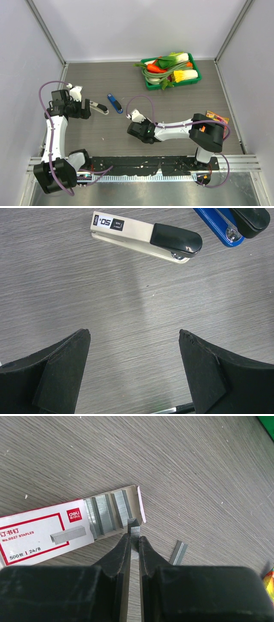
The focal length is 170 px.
Measured sideways from the fingers, the position of the cream stapler at (145,237) is 1.5 cm right.
Only counting the approach direction, the cream stapler at (145,237) is forward of the fingertip plane by 12.2 cm.
